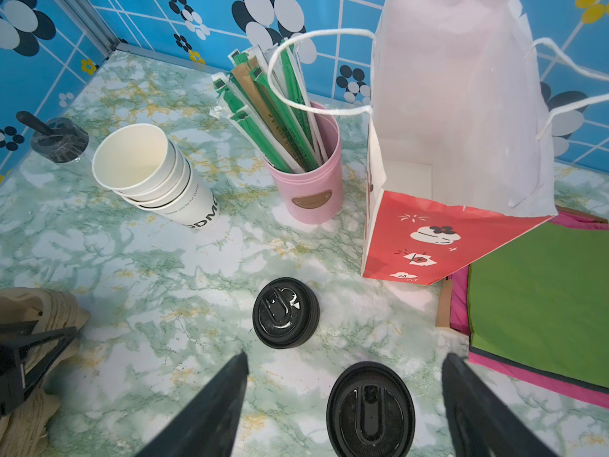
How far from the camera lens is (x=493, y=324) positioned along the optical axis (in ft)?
0.96

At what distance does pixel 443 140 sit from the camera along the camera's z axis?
37.7 centimetres

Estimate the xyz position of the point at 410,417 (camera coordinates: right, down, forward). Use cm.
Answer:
(10.5, 17.4, 24.2)

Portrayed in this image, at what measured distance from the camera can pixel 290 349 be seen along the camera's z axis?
388 mm

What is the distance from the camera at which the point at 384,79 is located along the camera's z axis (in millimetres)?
307

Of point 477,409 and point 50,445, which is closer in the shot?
point 477,409

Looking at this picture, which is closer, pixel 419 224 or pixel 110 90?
pixel 419 224

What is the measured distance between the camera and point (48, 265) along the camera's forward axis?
50.2 cm

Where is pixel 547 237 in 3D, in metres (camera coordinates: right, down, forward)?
(0.346, 0.012, 0.315)

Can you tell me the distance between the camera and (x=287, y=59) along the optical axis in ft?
0.95

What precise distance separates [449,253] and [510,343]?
16.1cm

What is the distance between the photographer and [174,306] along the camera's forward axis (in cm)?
44.0

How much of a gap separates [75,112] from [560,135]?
959 mm

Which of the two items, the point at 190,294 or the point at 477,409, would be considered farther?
the point at 190,294

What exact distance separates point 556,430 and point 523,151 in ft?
1.20

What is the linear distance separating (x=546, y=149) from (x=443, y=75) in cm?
18.1

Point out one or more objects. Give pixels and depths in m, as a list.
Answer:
- coffee (371,410): 0.242 m

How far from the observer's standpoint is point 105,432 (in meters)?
0.40
